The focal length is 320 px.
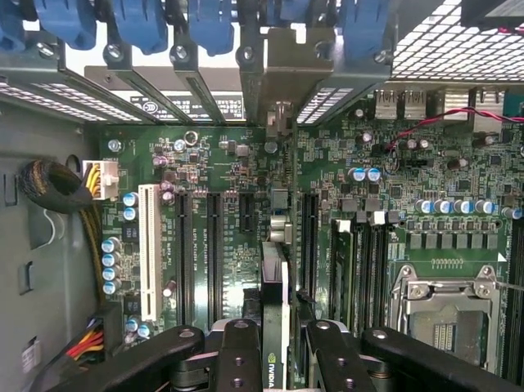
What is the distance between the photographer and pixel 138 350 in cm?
8.6

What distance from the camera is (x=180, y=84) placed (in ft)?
0.387

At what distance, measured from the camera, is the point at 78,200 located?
0.528ft

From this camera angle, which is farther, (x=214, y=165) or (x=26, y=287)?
(x=214, y=165)

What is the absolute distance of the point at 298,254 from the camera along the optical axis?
21.3 cm

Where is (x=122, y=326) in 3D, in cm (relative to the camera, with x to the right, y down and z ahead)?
(-9.1, 8.4, 20.9)

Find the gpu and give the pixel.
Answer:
(273, 277)

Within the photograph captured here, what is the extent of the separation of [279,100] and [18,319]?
0.511 ft

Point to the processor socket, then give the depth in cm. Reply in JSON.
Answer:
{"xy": [446, 314], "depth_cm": 21.8}

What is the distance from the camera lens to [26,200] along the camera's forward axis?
0.499 feet

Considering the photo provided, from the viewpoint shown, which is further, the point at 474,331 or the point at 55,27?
the point at 474,331

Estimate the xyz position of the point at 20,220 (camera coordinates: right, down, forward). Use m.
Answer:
(-0.112, 0.010, 0.149)

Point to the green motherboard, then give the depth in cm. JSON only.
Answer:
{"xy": [221, 162], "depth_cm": 20.9}

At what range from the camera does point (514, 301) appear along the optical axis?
8.61 inches

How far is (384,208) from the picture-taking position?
0.213 metres

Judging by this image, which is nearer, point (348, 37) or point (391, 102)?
point (348, 37)

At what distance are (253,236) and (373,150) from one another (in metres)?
0.097

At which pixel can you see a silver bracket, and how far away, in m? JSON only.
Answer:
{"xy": [277, 78], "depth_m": 0.108}

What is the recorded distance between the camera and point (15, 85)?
0.375ft

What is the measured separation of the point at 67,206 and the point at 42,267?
38 mm

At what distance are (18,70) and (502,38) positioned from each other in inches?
6.40
